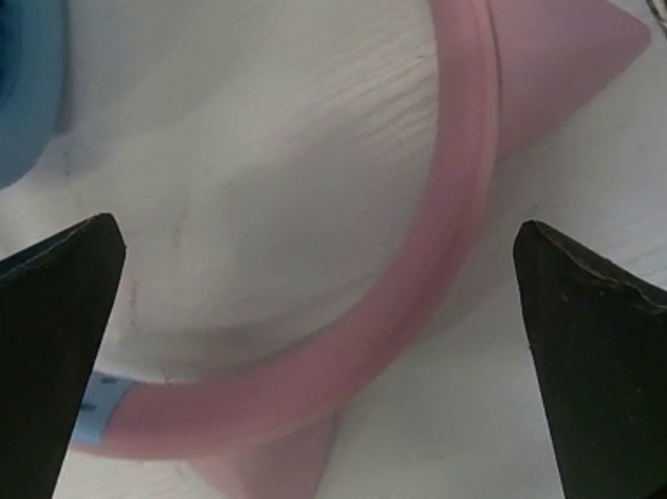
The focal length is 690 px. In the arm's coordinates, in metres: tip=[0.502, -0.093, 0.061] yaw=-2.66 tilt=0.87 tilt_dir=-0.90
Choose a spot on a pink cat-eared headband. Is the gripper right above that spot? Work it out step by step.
Pink cat-eared headband: pixel (467, 91)
Where the gripper would land: (354, 218)
Gap right in the picture ≈ 0.031 m
Gap up in the picture ≈ 0.033 m
Picture right, in the arm's axes = (cos(yaw), sin(yaw)) = (cos(-2.66), sin(-2.66)) = (-0.886, -0.463)
Picture up, in the arm's axes = (-sin(yaw), cos(yaw)) = (0.463, -0.886)
Move = gap right × picture right + gap up × picture up = 0.031 × (-0.886, -0.463) + 0.033 × (0.463, -0.886) = (-0.012, -0.044) m
New position = tip + move = (0.502, -0.093) + (-0.012, -0.044) = (0.490, -0.137) m
Distance to move = √((-0.012)² + (-0.044)²) = 0.046 m
Lined up (within 0.02 m)? 0.046 ≥ 0.02, so no
